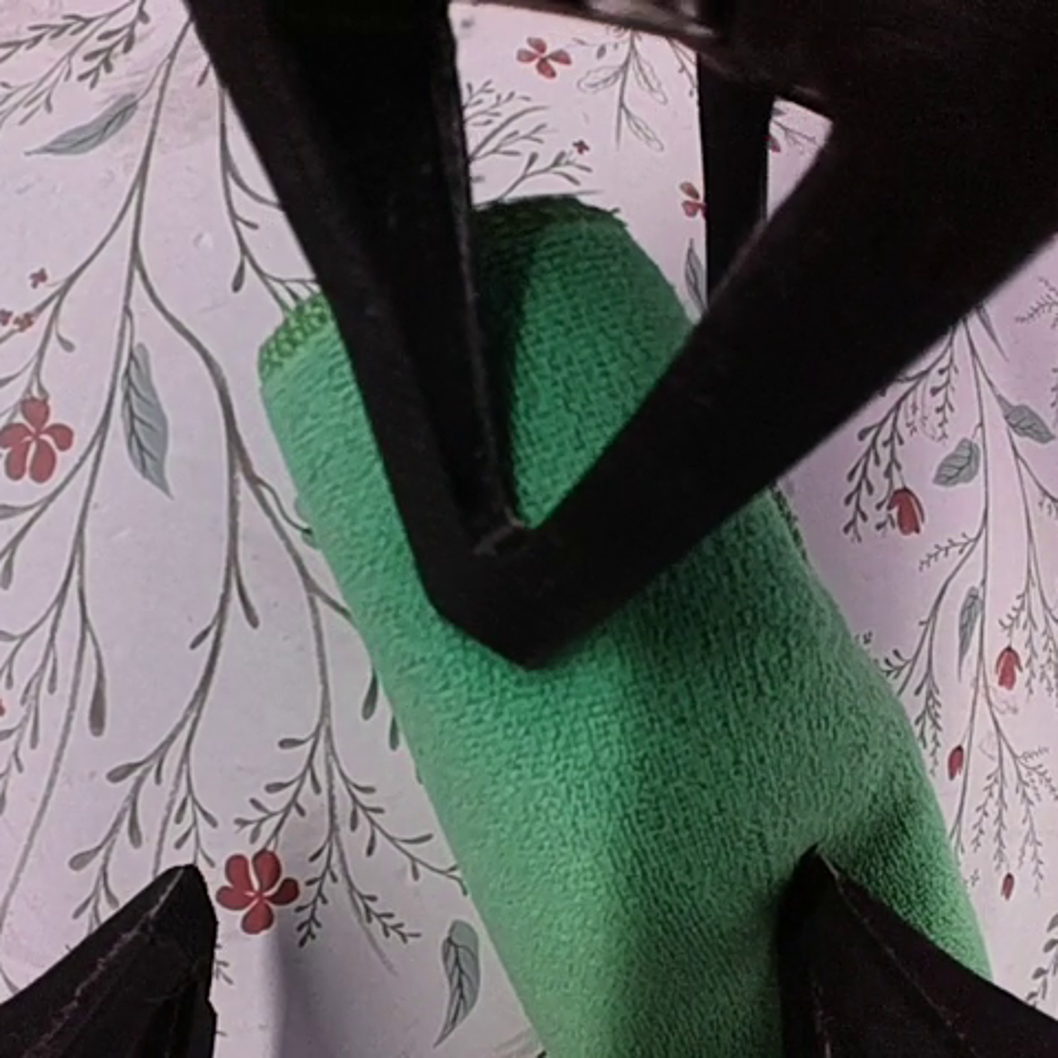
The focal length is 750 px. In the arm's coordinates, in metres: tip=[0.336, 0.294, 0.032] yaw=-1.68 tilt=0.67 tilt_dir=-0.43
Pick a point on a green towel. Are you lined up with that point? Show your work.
Green towel: pixel (635, 792)
Going straight down, the gripper lands at: (493, 908)
Offset right in the picture ≈ 0.011 m
Offset up in the picture ≈ 0.019 m
Picture right, in the arm's axes = (cos(yaw), sin(yaw)) = (cos(-1.68), sin(-1.68)) = (-0.109, -0.994)
Picture up, in the arm's axes = (-sin(yaw), cos(yaw)) = (0.994, -0.109)
Move = offset right * picture right + offset up * picture up = 0.011 * (-0.109, -0.994) + 0.019 * (0.994, -0.109) = (0.018, -0.013) m
Goal = tip + move = (0.336, 0.294) + (0.018, -0.013) = (0.354, 0.281) m
Length of the move = sqrt(0.018^2 + (-0.013)^2) = 0.022 m
Lined up (within 0.02 m)? 0.022 >= 0.02, so no
